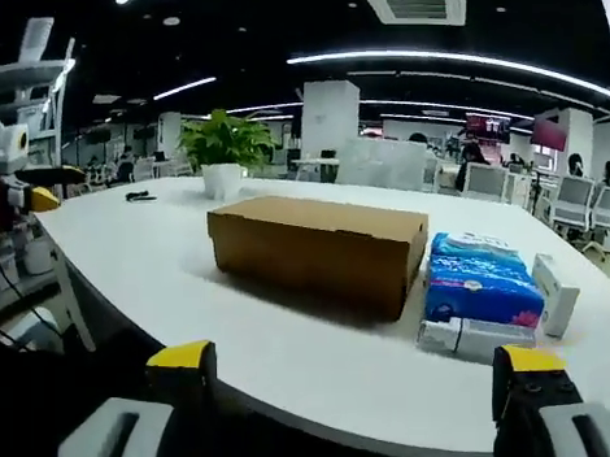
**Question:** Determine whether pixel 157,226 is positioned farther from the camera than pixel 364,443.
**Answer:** yes

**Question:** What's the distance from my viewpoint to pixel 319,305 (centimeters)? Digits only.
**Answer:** 32.3

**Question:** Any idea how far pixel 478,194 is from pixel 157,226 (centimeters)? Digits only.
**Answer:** 262.5

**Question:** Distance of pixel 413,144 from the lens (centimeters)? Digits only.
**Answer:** 126.0

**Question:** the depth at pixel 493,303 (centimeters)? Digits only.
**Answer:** 21.9

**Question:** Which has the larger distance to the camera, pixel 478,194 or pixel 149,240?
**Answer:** pixel 478,194

